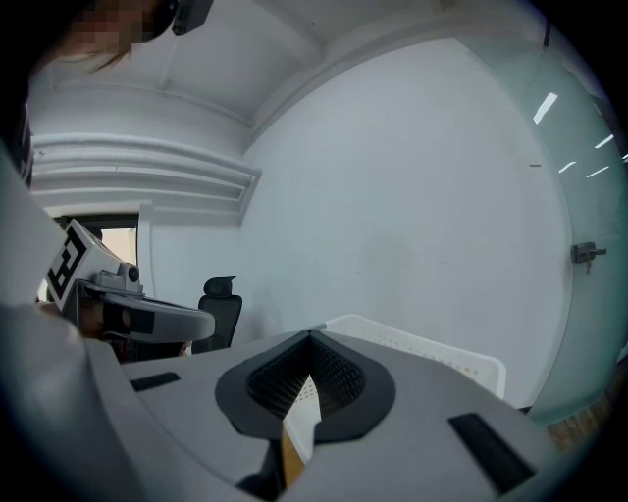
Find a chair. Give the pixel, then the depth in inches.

221,304, 38.7 inches

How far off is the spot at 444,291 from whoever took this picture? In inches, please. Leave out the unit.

22.9

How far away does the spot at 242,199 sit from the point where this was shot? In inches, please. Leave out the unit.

64.4

